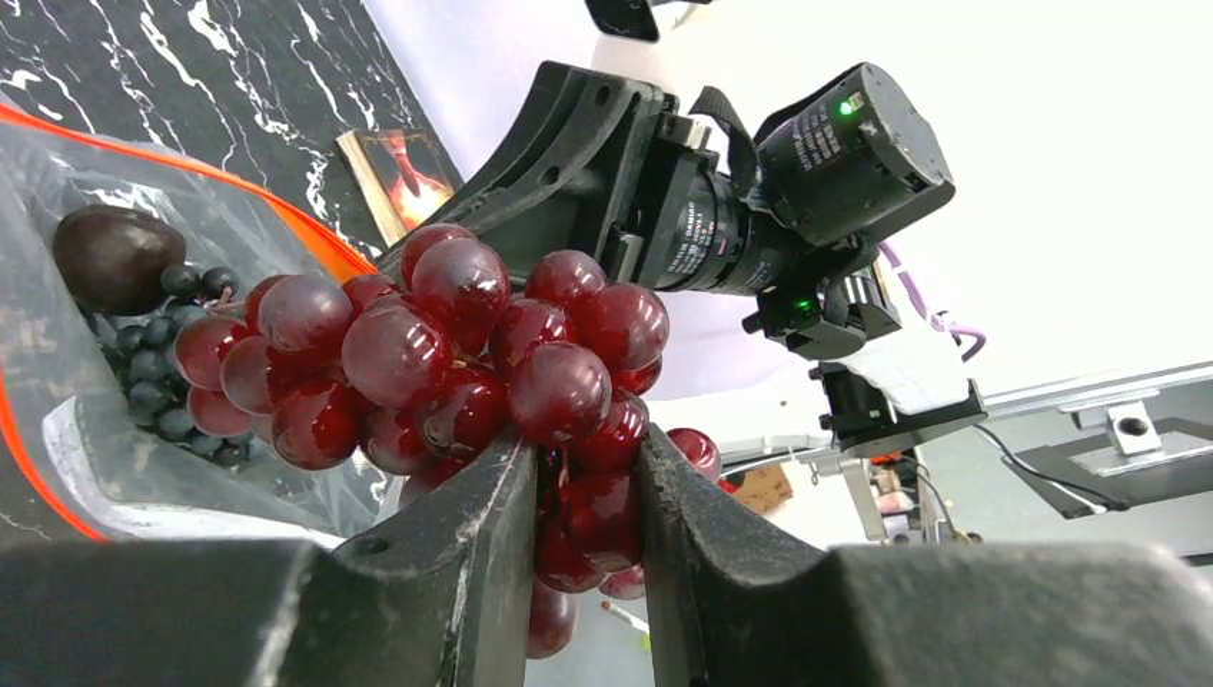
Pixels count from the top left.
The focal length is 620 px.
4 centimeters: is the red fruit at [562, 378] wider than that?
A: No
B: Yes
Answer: A
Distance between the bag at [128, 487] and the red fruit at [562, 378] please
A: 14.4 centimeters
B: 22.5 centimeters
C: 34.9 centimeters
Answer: C
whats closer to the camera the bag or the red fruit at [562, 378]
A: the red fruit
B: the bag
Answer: A
